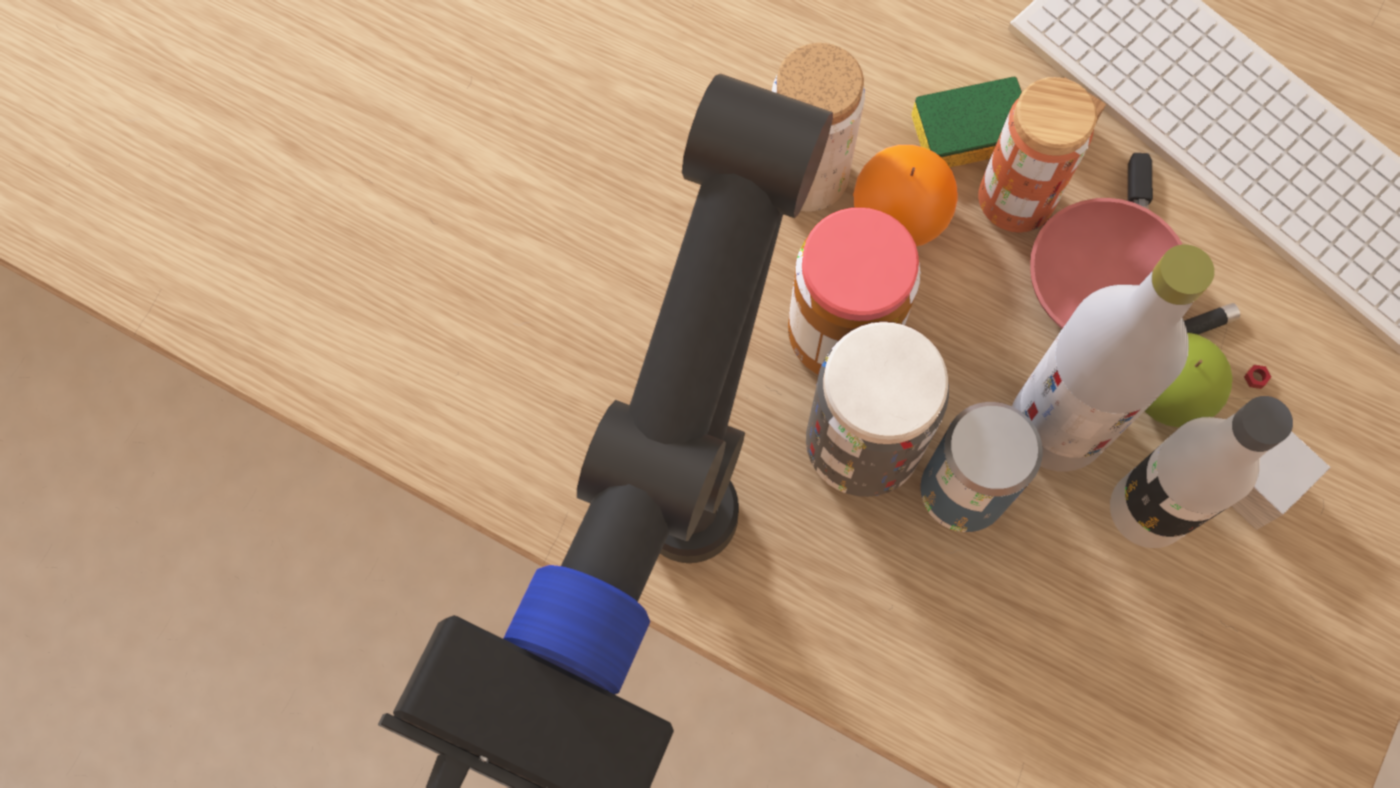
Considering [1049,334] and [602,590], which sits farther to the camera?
[1049,334]

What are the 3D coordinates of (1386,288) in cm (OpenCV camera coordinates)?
(53.4, -8.2, 107.1)

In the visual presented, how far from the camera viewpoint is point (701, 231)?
68.4 centimetres

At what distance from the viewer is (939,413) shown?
0.92 metres

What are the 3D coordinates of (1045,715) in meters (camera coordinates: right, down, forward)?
(0.248, 0.231, 0.988)

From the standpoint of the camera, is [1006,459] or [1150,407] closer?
[1006,459]

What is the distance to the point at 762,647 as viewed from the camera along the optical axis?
3.299ft

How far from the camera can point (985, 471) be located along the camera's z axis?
0.92 m

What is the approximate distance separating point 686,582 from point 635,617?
0.36m

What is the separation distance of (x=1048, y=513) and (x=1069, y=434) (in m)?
0.10

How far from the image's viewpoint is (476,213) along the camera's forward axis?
3.658 ft

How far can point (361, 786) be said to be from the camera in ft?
5.19

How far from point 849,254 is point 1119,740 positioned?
0.40 meters

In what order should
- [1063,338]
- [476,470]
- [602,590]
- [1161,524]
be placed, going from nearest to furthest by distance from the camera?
[602,590], [1063,338], [1161,524], [476,470]

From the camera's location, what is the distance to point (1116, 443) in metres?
1.05

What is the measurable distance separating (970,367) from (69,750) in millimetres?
1164

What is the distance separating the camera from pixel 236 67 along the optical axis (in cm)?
115.9
